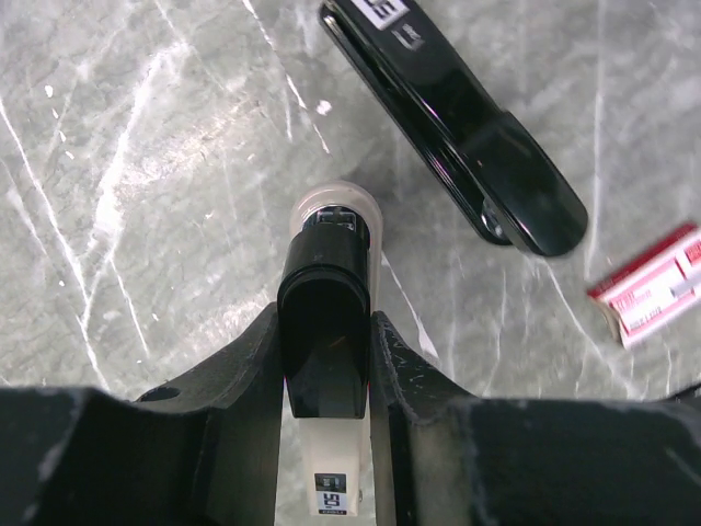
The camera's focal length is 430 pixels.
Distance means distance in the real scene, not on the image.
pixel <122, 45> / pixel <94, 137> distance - 45 millimeters.
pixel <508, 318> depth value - 248 millimeters.
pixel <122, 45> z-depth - 194 millimeters.
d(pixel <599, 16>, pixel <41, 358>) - 340 millimeters.
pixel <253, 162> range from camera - 213 millimeters.
